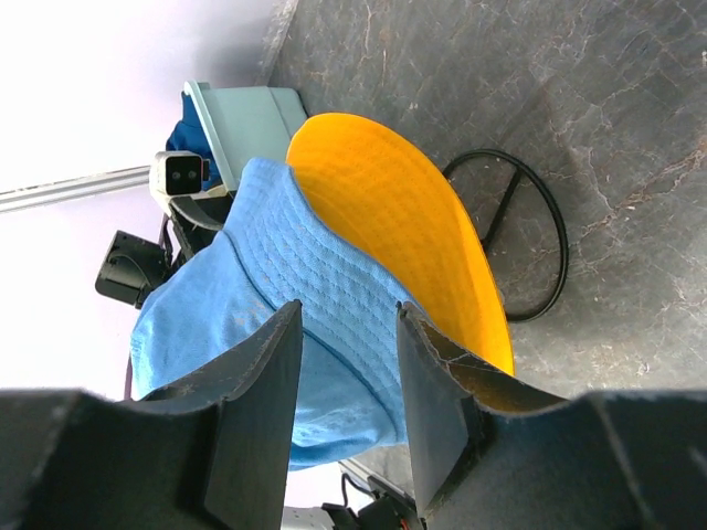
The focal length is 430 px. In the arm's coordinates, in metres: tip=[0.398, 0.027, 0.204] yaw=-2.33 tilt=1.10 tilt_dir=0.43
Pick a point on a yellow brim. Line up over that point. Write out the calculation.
Yellow brim: at (367, 181)
Going straight down, the gripper lands at: (664, 205)
Error right in the picture ~ -0.094 m
Error up in the picture ~ 0.006 m
Picture right, in the arm's axes = (cos(yaw), sin(yaw)) = (cos(-2.33), sin(-2.33)) = (-0.688, -0.725)
Picture up, in the arm's axes = (-sin(yaw), cos(yaw)) = (0.725, -0.688)
Move = error right * picture right + error up * picture up = -0.094 * (-0.688, -0.725) + 0.006 * (0.725, -0.688) = (0.069, 0.064) m
Goal = tip + move = (0.398, 0.027) + (0.069, 0.064) = (0.467, 0.091) m
Length of the move = sqrt(0.069**2 + 0.064**2) = 0.094 m
Lined up already (within 0.02 m)? 0.094 >= 0.02, so no
